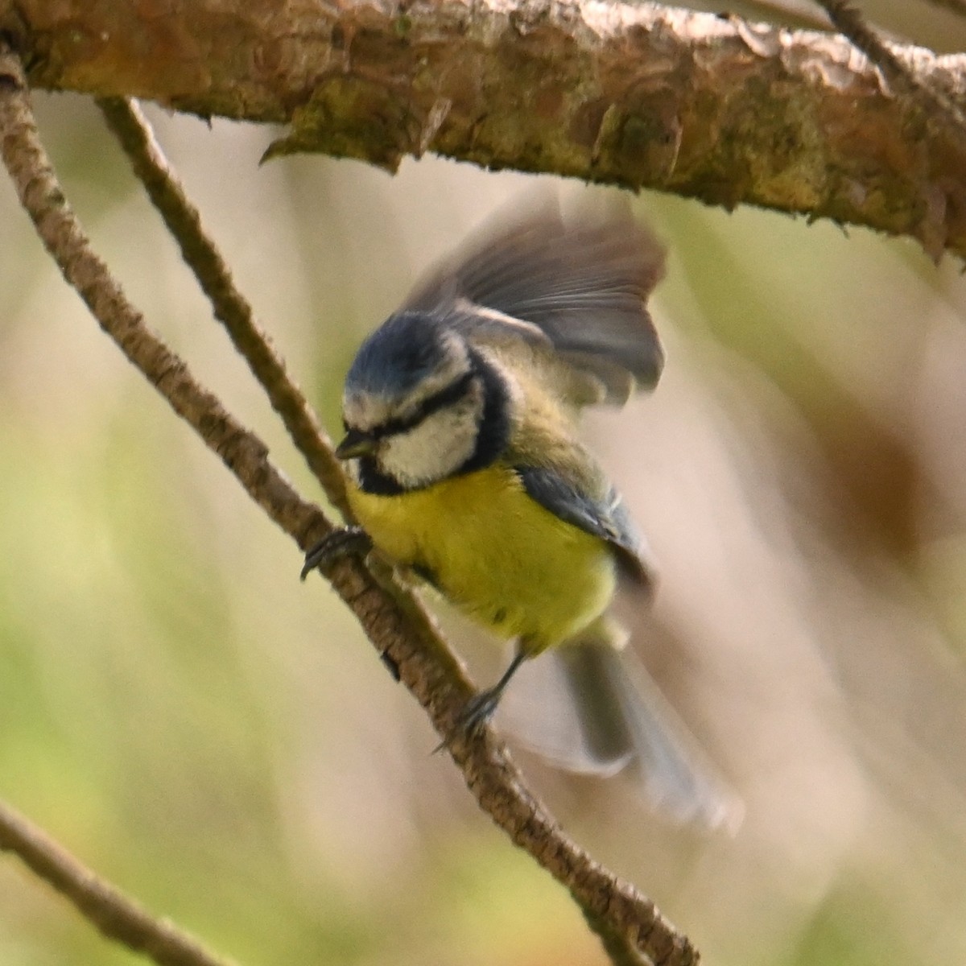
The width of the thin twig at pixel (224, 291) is 0.2 in.
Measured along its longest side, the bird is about 4.2 in.
